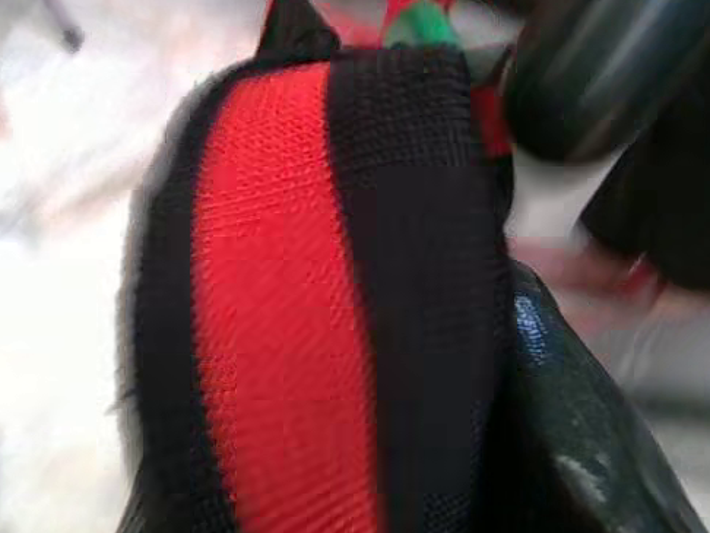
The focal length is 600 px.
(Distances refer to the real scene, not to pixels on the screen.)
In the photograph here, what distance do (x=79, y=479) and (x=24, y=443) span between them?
90 mm

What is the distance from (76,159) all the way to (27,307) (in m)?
0.27

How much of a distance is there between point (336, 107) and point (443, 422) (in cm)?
3.4

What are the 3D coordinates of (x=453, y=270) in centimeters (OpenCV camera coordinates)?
(0.9, 0.0, 5.7)

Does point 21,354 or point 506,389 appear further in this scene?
point 21,354

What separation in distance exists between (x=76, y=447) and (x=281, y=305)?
822 mm

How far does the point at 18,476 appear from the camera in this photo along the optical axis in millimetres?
731

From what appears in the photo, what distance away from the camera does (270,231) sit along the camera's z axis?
5.8cm

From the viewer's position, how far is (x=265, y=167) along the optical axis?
0.06 meters

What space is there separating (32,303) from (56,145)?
0.29 m

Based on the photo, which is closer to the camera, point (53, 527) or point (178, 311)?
point (178, 311)

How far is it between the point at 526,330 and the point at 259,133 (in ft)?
0.12

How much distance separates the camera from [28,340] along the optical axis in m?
0.81

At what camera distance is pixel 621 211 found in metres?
0.81

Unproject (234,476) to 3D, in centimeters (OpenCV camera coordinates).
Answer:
(-1.2, 2.0, 5.7)

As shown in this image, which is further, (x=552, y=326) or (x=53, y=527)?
(x=53, y=527)

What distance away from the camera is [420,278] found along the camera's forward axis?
0.185 ft

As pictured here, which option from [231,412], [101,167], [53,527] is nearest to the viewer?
[231,412]

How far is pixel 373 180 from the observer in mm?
58

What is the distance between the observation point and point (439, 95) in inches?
2.37

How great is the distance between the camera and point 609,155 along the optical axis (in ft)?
0.27

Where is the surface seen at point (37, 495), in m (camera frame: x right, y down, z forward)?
(-0.397, 0.286, 0.726)

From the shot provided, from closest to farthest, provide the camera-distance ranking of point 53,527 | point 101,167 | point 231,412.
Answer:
point 231,412 < point 53,527 < point 101,167
